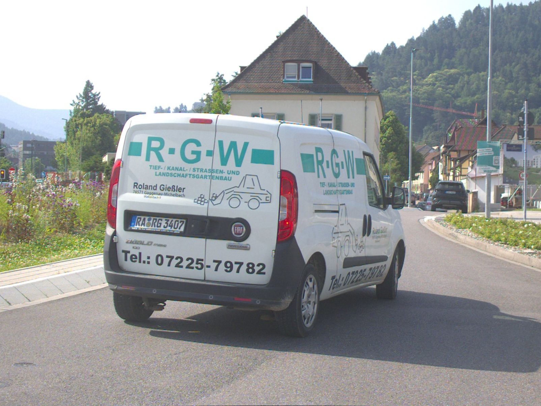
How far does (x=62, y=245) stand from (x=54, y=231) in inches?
32.8

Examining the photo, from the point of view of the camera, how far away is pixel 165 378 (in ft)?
26.5

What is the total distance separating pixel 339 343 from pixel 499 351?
1.33m

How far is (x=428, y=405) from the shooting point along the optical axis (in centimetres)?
745

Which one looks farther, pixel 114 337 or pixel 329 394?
pixel 114 337

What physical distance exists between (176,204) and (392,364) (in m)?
2.11

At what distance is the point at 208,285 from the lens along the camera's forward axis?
918cm

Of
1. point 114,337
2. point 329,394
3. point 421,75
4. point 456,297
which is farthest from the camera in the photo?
point 421,75

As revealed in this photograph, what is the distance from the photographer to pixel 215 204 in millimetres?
9100

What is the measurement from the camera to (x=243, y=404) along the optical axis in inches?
289

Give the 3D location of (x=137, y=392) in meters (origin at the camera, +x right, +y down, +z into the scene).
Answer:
(-0.88, 1.25, 7.69)

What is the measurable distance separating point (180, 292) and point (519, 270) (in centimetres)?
902

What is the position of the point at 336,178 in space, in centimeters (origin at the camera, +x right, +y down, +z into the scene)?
(57, -21, 1010)

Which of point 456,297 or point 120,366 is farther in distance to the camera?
point 456,297

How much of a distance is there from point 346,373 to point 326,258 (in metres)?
1.60

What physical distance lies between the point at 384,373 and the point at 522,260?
11.0m

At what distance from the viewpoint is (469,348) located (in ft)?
32.0

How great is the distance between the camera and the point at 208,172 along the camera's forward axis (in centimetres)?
916

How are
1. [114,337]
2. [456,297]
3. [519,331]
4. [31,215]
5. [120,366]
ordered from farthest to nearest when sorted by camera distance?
[31,215]
[456,297]
[519,331]
[114,337]
[120,366]

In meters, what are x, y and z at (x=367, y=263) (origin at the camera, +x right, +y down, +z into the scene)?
(0.92, 0.56, 10.93)

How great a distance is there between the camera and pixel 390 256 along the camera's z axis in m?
11.7

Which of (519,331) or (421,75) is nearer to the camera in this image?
(519,331)

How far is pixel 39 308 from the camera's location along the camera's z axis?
1111 cm
